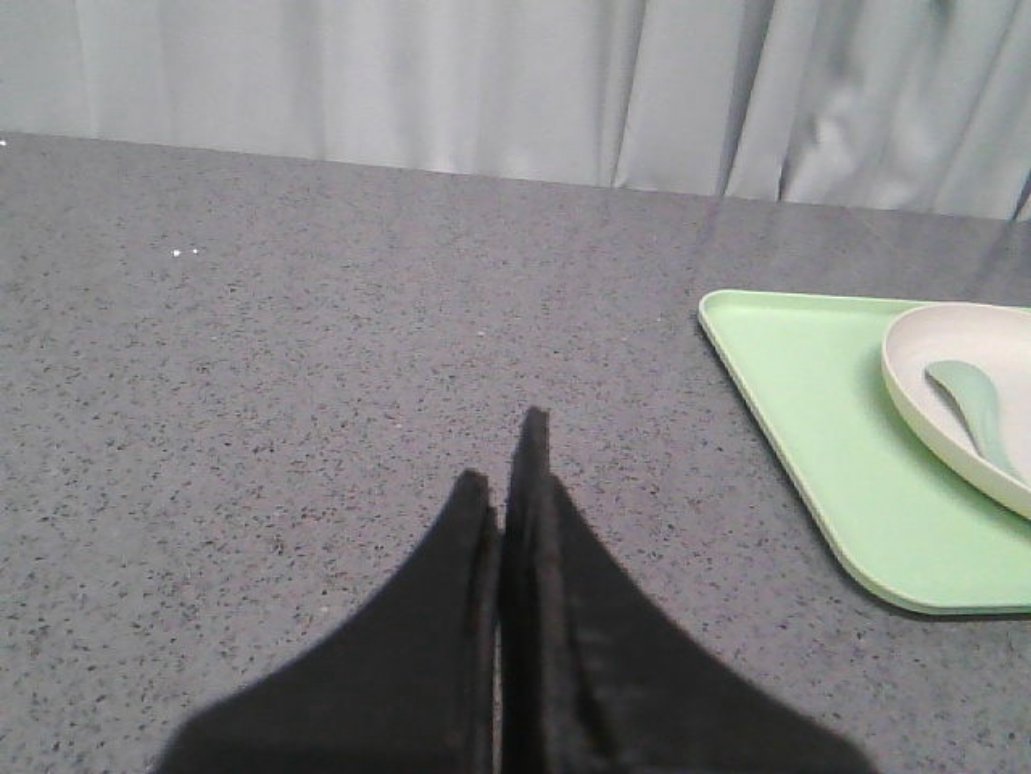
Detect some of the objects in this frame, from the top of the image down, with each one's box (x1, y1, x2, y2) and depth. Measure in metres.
1. white curtain: [0, 0, 1031, 219]; 0.719 m
2. green tray: [699, 290, 1031, 614]; 0.388 m
3. green spoon: [925, 360, 1023, 482]; 0.472 m

